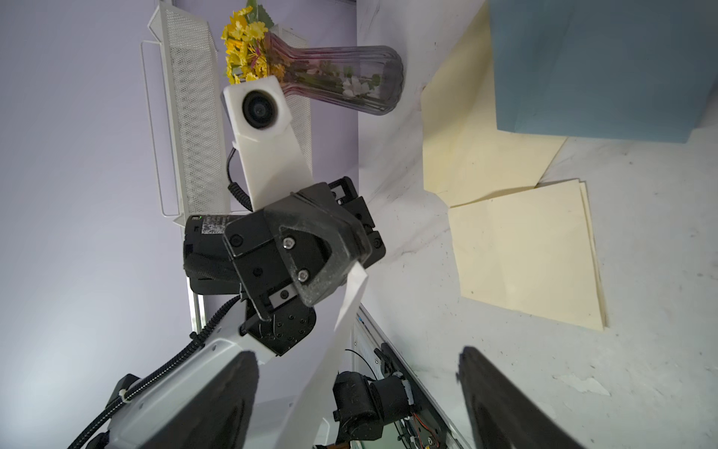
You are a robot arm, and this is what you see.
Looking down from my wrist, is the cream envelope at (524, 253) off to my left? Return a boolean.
false
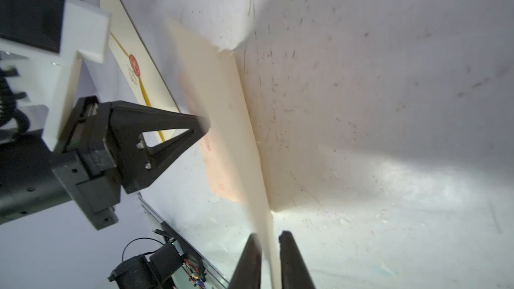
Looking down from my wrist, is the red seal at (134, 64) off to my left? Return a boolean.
true
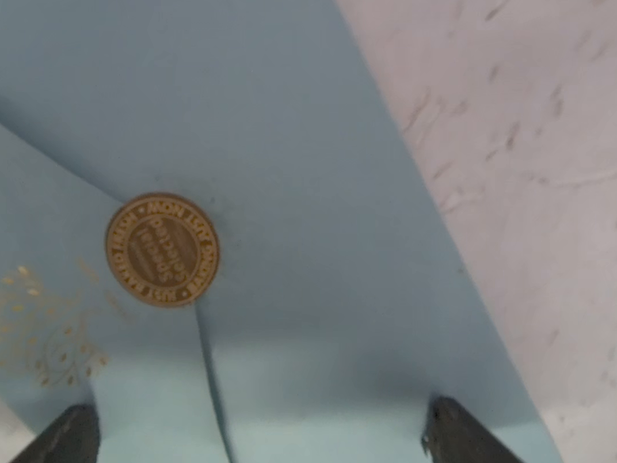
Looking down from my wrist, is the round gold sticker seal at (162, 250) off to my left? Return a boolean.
true
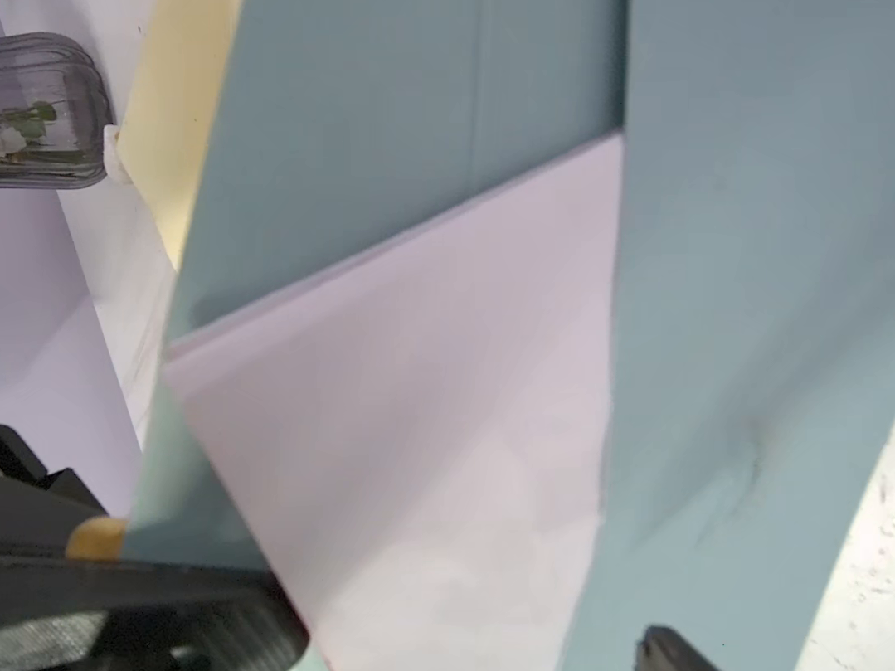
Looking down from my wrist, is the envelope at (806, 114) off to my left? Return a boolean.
false
